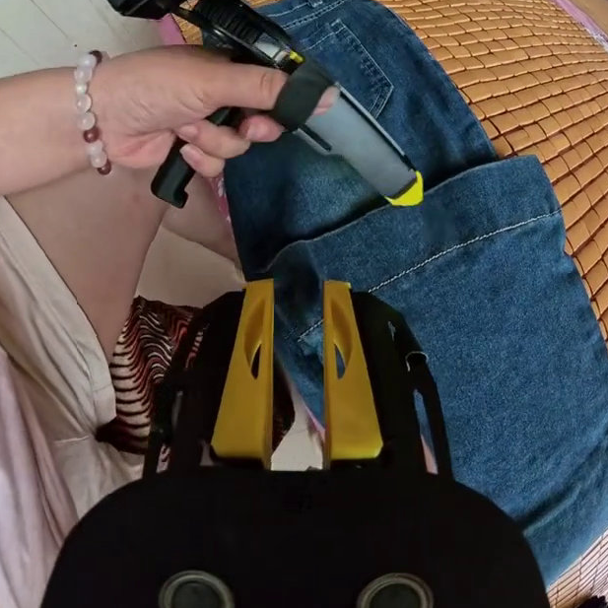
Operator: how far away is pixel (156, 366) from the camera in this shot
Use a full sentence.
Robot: In camera coordinates, pixel (156, 366) has a depth of 0.309 meters.
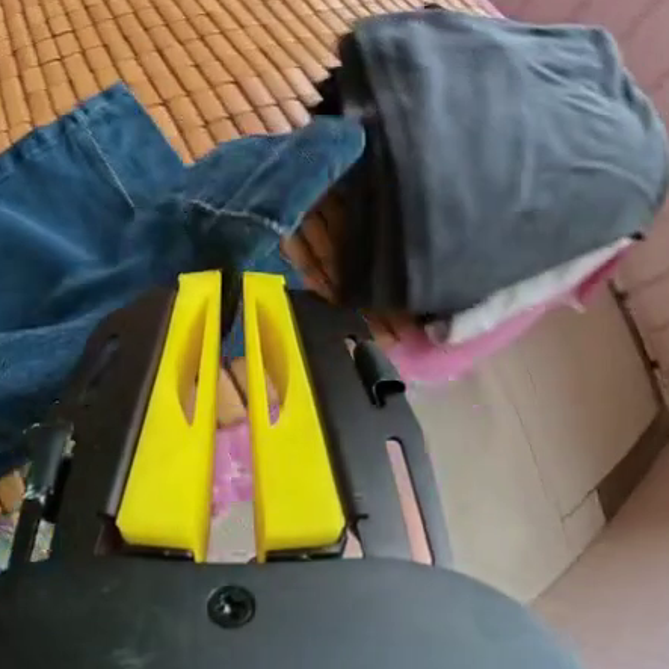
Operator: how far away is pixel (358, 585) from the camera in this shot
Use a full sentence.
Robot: In camera coordinates, pixel (358, 585) has a depth of 0.053 meters.
